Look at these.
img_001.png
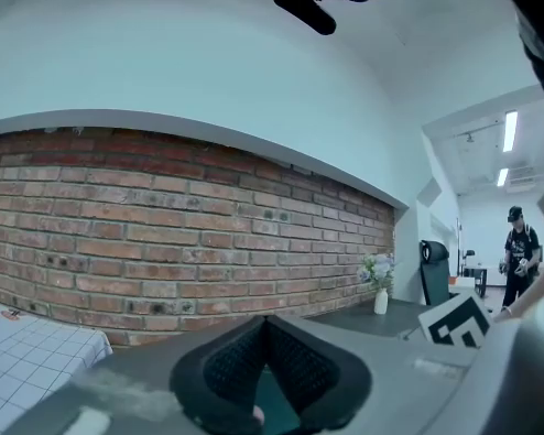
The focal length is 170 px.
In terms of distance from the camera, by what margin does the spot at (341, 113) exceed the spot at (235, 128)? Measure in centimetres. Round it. 28cm
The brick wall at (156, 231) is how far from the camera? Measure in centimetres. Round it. 44cm
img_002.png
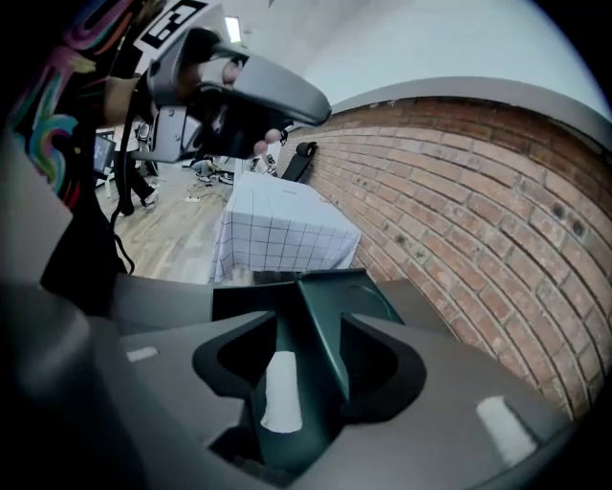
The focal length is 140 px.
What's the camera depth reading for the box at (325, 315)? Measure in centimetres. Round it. 16cm
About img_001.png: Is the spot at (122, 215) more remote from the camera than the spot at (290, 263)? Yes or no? No
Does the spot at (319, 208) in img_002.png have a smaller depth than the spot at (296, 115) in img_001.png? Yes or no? No
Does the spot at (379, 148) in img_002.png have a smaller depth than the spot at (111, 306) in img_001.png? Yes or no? No
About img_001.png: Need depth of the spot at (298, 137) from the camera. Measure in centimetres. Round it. 59cm
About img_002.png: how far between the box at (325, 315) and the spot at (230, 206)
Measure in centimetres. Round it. 46cm
